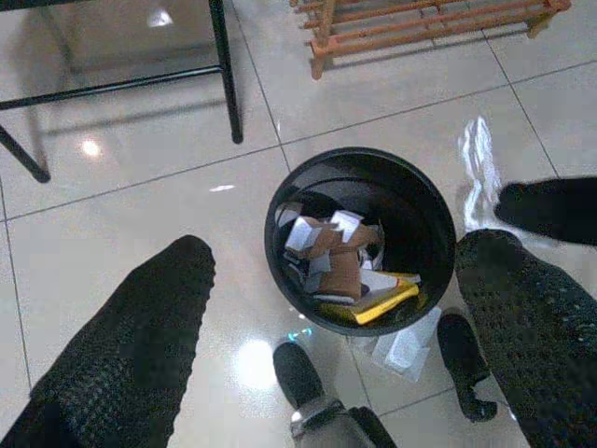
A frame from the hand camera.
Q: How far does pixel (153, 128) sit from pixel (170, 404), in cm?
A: I get 77.0 cm.
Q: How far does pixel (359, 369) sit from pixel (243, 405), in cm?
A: I get 20.9 cm.
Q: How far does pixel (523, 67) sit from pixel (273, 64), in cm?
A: I get 56.6 cm.
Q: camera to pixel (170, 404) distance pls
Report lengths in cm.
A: Looks like 7.0 cm.
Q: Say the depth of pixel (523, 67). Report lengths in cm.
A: It's roughly 85.2 cm from the lens.
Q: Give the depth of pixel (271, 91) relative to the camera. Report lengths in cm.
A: The camera is 79.1 cm from pixel (271, 91).
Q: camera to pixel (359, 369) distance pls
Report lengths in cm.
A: Pixel (359, 369) sits about 66.7 cm away.
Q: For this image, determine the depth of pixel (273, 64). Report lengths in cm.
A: 80.7 cm from the camera.
